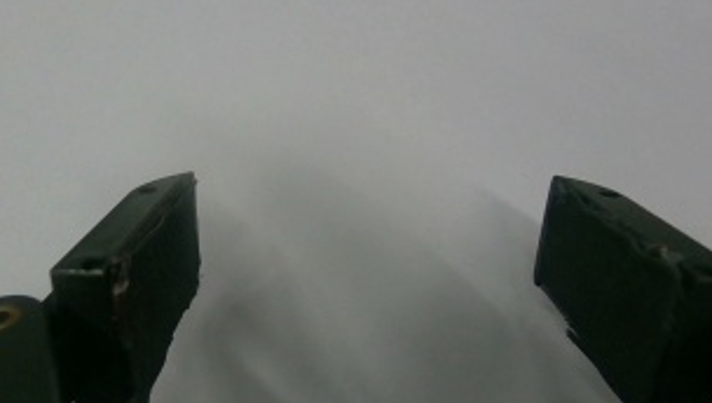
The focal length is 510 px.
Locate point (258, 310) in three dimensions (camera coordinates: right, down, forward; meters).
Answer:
(-0.025, 0.028, 0.130)

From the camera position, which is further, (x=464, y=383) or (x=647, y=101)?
(x=647, y=101)

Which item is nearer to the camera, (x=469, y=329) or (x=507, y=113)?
(x=469, y=329)

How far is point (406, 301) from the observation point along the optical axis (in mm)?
136

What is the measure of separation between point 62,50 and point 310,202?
0.103m

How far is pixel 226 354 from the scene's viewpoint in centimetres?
12.4

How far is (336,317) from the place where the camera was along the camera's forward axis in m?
0.132

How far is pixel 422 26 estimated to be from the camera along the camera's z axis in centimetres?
18.9

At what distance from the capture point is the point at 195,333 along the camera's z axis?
0.126m

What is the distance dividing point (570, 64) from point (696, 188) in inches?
2.27

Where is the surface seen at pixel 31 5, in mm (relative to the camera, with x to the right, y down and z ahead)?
(-118, -71, 173)

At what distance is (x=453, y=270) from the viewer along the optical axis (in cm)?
14.1

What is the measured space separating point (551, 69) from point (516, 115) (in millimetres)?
28

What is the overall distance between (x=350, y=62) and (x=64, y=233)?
10.5cm

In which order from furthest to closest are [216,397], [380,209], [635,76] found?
[635,76] → [380,209] → [216,397]

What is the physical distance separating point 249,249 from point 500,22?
12.9 cm

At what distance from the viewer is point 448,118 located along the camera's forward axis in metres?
0.168

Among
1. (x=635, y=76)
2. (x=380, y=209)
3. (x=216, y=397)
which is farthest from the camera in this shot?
(x=635, y=76)

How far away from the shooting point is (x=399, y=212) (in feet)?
0.488

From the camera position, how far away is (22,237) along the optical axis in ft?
0.431

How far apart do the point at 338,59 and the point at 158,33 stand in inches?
2.54

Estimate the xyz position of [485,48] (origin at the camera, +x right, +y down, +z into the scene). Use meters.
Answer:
(0.047, -0.056, 0.186)

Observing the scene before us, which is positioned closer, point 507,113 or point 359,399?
point 359,399
